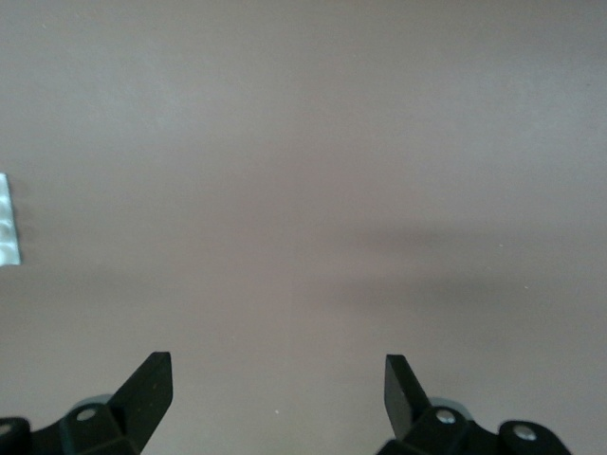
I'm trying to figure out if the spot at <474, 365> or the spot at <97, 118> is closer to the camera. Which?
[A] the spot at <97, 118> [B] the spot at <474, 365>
A
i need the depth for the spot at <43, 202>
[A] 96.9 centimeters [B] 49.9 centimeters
B
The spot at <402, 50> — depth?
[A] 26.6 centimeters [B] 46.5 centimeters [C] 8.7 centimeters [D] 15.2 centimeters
B
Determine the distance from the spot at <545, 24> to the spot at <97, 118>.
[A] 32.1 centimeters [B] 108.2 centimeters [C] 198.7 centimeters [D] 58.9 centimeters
D
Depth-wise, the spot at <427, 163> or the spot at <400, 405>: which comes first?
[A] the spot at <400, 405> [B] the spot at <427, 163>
A
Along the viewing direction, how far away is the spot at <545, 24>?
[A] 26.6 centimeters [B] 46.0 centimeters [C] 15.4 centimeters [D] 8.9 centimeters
B
